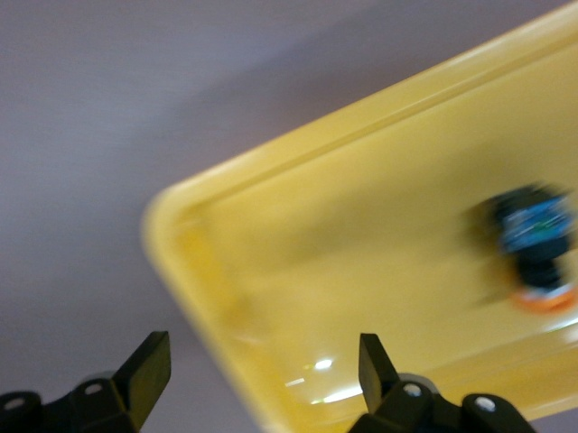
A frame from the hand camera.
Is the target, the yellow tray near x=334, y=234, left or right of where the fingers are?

Right

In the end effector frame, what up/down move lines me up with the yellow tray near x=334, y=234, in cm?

Up 3.9cm

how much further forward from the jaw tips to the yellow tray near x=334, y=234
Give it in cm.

8.3cm

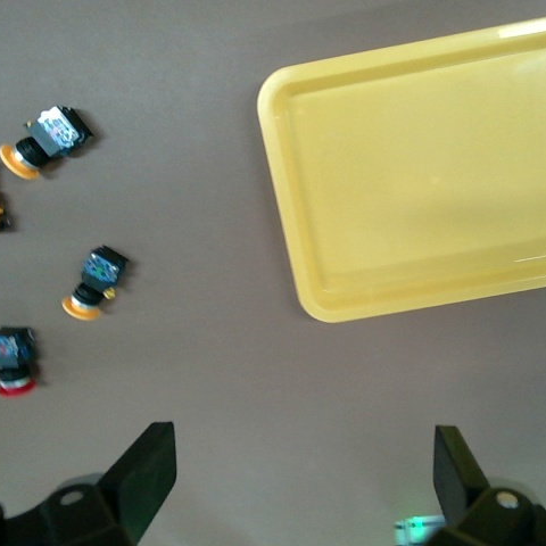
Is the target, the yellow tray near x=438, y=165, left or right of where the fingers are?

Right

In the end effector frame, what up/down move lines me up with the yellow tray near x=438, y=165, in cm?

Up 14.0cm

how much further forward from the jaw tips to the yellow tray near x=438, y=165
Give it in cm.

32.0cm

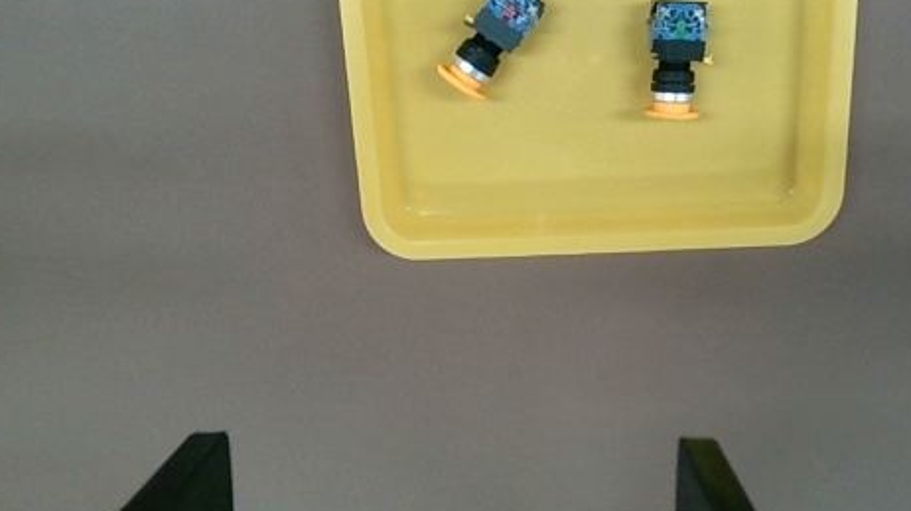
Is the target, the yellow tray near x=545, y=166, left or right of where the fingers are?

Right

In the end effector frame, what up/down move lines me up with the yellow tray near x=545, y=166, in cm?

Up 2.3cm

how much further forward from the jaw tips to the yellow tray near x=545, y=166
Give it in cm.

39.4cm

